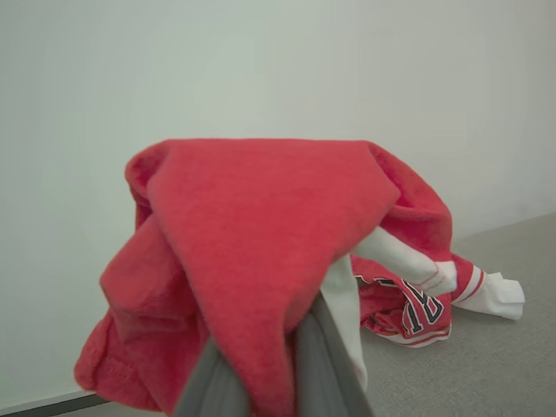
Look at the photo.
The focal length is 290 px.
> what is the distance from camera to the spot at pixel x=464, y=154 minus the distance to the spot at pixel x=33, y=84
Close to 16.0 cm.
> Range to the spot at pixel x=459, y=224?
81.9 cm from the camera.
> How much distance separates the camera from the spot at pixel x=403, y=65?
Approximately 72.2 cm.
> Could you estimate how far the spot at pixel x=390, y=126 is from the camera?
I'd estimate 74.6 cm.
> The spot at pixel x=403, y=65 is how far from the spot at pixel x=459, y=224?
The distance is about 47.1 cm.
